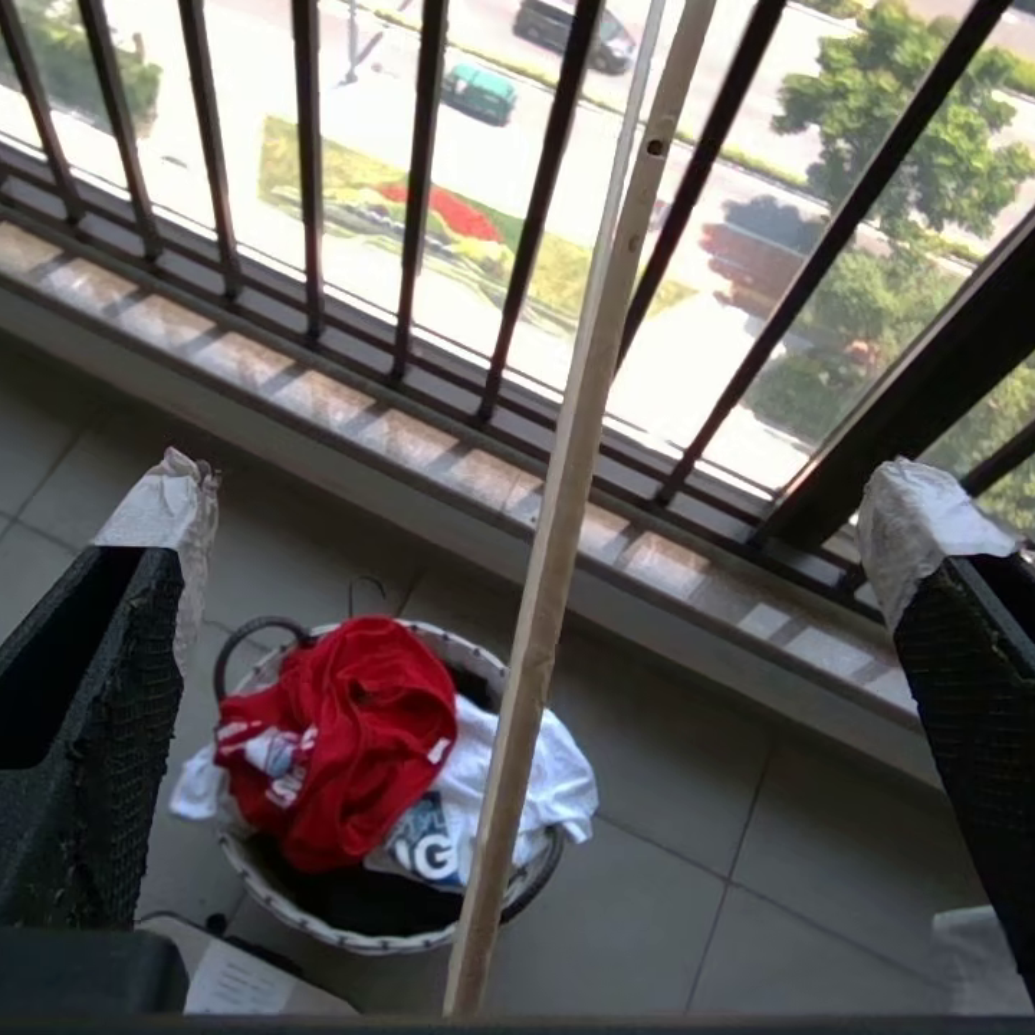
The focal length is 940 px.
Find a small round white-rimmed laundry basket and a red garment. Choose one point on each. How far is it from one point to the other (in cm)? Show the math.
Small round white-rimmed laundry basket: pixel (453, 649), depth ≈ 107.6 cm
Red garment: pixel (331, 752), depth ≈ 92.8 cm
Offset in the image plane ≈ 14.5 cm
Depth offset = 107.6 - 92.8 = 14.8 cm
Distance = sqrt(offset in the image plane^2 + depth offset^2) = sqrt(14.5^2 + 14.8^2) = 20.7 cm
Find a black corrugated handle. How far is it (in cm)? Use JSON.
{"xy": [262, 623], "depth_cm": 100.6}
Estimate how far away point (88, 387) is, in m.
1.529
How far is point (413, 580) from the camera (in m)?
1.441
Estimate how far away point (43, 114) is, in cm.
114.3
